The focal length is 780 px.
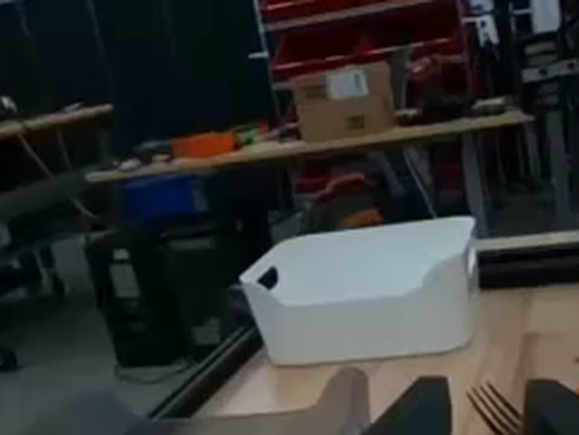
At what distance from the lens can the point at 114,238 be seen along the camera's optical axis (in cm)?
325.7

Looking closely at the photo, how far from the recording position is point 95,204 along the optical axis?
159.85 inches

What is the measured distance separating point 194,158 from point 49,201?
97.3 cm

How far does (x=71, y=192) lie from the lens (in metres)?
3.90

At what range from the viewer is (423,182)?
3.30 meters

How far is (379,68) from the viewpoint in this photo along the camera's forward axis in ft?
9.39

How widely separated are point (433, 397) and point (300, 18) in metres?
4.27

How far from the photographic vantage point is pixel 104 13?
4.98 m

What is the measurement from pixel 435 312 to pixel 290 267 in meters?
0.18

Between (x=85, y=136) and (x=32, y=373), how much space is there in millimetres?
1318

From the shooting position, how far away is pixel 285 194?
3.66 metres

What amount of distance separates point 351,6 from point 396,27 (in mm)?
266

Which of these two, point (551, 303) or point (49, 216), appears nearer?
point (551, 303)

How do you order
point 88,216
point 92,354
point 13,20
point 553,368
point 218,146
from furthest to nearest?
point 13,20 → point 88,216 → point 92,354 → point 218,146 → point 553,368

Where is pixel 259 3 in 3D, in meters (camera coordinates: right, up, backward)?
(-0.138, 1.145, -4.416)

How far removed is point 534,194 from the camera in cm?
381.1

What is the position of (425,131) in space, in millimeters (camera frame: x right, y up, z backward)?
(481, 298, -2722)

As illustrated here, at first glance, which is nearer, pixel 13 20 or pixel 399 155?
pixel 399 155

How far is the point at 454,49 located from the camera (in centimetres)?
356.8

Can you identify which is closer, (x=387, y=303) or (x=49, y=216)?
(x=387, y=303)

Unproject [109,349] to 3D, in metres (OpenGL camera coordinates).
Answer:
(-0.760, -0.576, -3.530)

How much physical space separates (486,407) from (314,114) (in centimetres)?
247.0

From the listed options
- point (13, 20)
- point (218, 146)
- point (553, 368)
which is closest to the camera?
point (553, 368)
